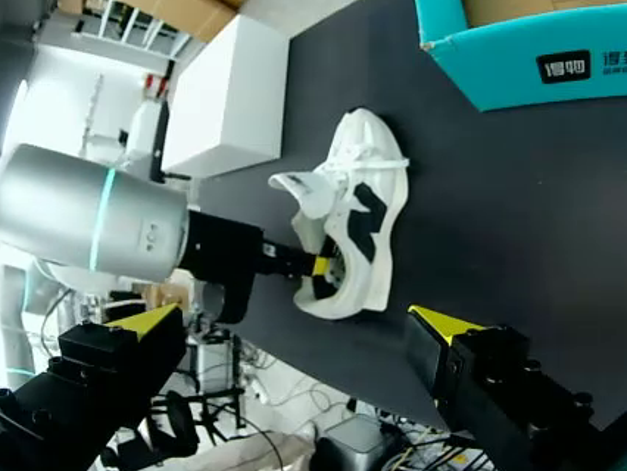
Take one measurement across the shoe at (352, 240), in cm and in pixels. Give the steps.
Physical size ~ 23.5 cm
Edges: (332, 143), (367, 308)
Apparent size = sqrt((367 - 332)**2 + (308 - 143)**2) = 169 px
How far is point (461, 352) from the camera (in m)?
0.066
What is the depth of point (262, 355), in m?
1.811
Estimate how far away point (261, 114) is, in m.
0.604
